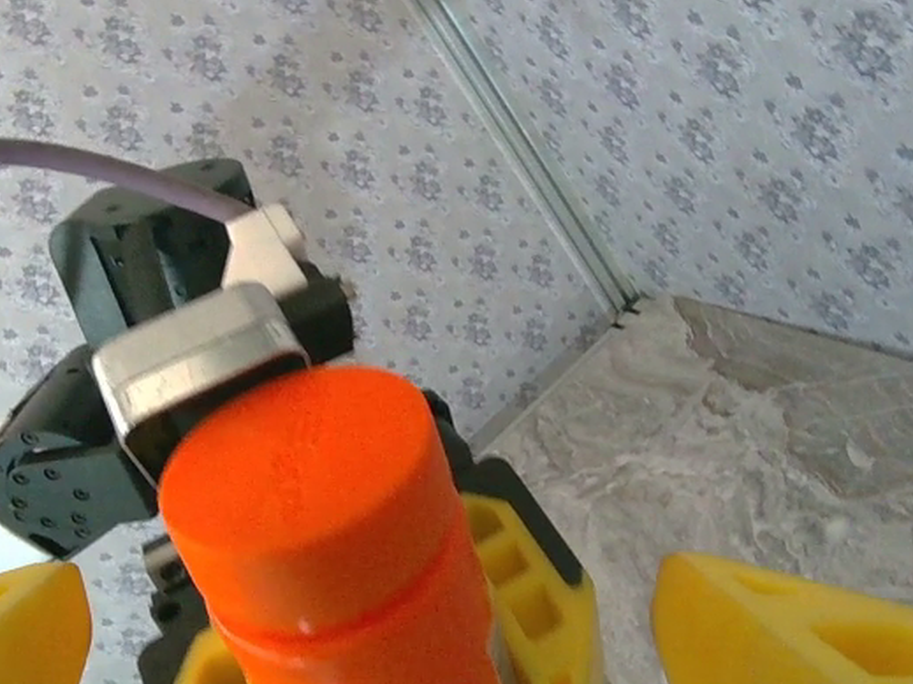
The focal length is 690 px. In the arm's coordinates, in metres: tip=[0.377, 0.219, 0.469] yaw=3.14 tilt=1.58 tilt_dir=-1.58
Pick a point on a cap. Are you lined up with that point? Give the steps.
Cap: at (299, 463)
Going straight down, the gripper lands: below the picture
Error right in the picture ≈ -0.007 m
Error up in the picture ≈ 0.025 m
Picture right, in the arm's axes = (cos(yaw), sin(yaw)) = (cos(3.14), sin(3.14)) = (-1.000, 0.002)
Picture up, in the arm's axes = (-sin(yaw), cos(yaw)) = (-0.002, -1.000)
Move = error right × picture right + error up × picture up = -0.007 × (-1.000, 0.002) + 0.025 × (-0.002, -1.000) = (0.007, -0.025) m
New position = tip + move = (0.377, 0.219) + (0.007, -0.025) = (0.384, 0.194) m
Length of the move = √(0.007² + (-0.025)²) = 0.026 m
Lined up (within 0.02 m)? 0.026 ≥ 0.02, so no
